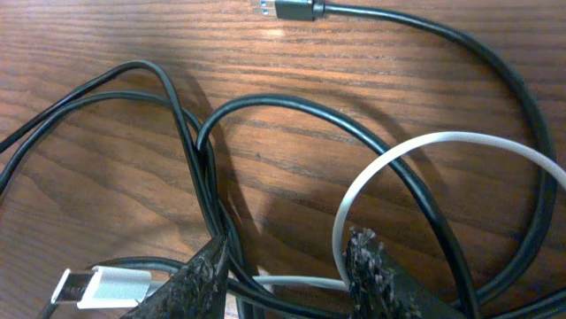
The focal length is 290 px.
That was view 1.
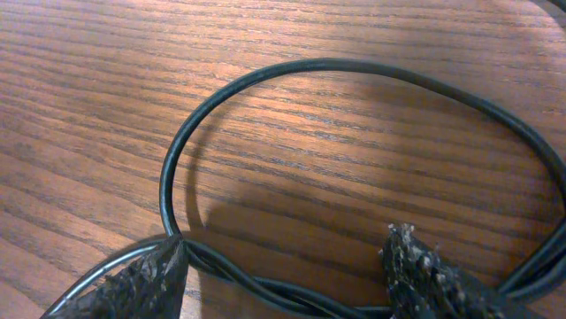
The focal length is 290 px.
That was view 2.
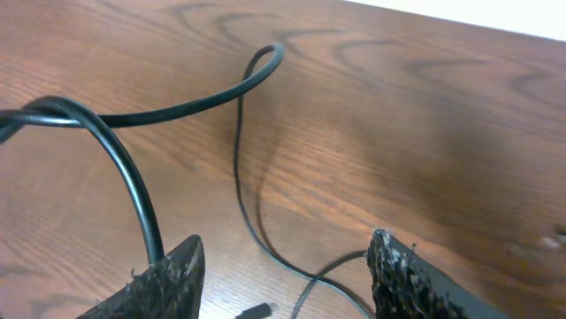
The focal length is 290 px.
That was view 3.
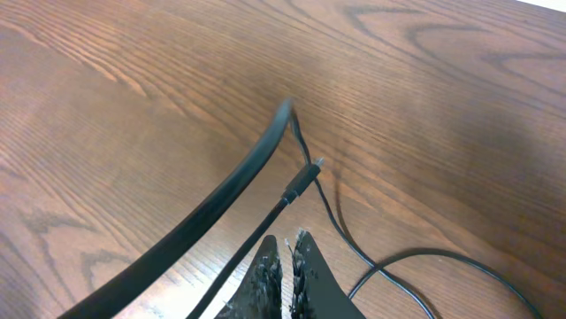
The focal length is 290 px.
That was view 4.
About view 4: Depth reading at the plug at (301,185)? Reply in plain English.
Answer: From the lens, the plug at (301,185) is about 33.6 cm away.
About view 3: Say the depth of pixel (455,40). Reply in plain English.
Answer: The image puts pixel (455,40) at a depth of 41.1 cm.
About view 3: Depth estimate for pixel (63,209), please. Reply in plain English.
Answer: Seen from the camera, pixel (63,209) lies at a depth of 38.0 cm.
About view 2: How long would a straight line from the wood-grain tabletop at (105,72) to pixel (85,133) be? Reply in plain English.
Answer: The distance of the wood-grain tabletop at (105,72) from pixel (85,133) is about 3.1 cm.
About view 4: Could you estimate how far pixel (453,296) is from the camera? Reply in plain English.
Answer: The camera depth at pixel (453,296) is 28.6 cm.
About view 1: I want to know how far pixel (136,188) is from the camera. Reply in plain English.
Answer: Looking through the camera, pixel (136,188) is about 14.4 cm away.
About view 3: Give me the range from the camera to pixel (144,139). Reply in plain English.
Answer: The depth of pixel (144,139) is 40.6 cm.
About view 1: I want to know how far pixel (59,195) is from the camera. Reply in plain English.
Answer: Pixel (59,195) is at a depth of 15.9 cm.
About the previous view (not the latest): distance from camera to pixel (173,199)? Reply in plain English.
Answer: The distance between the camera and pixel (173,199) comes out to 36.9 cm.
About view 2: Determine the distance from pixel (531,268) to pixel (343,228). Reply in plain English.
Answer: Measured in 3D, the distance from pixel (531,268) to pixel (343,228) is 5.8 cm.
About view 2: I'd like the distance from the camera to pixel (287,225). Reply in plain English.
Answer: Along the camera's viewing axis, pixel (287,225) is 10.5 cm out.
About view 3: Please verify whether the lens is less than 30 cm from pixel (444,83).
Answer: no
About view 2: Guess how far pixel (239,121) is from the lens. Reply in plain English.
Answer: The depth of pixel (239,121) is 11.9 cm.
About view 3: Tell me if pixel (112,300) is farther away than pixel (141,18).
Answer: no
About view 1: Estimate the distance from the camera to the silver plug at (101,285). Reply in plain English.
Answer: In camera coordinates, the silver plug at (101,285) has a depth of 9.5 cm.
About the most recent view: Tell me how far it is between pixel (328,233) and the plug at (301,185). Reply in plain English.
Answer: The estimated distance from the plug at (301,185) to pixel (328,233) is 6.2 cm.
